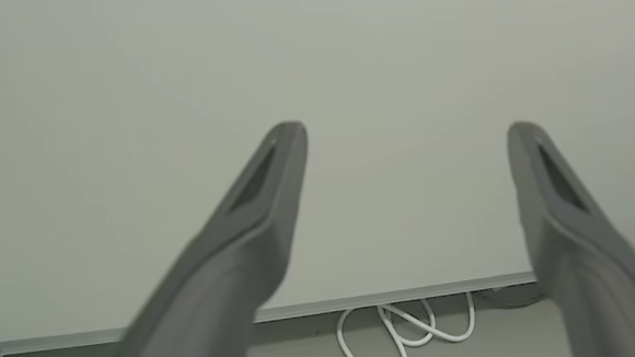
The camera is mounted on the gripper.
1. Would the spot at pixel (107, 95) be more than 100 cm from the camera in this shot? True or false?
false
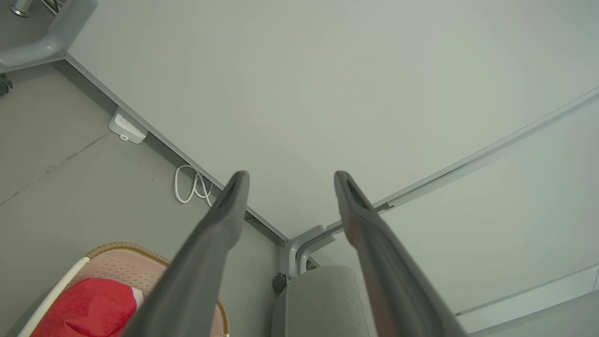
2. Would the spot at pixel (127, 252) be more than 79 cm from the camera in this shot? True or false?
false
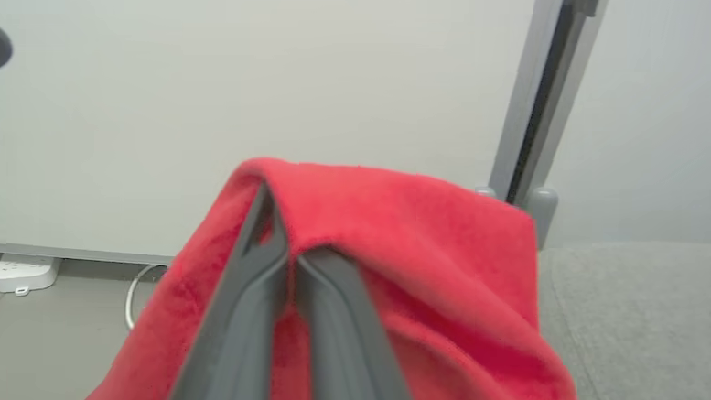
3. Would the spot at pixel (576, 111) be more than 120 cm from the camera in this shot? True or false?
false
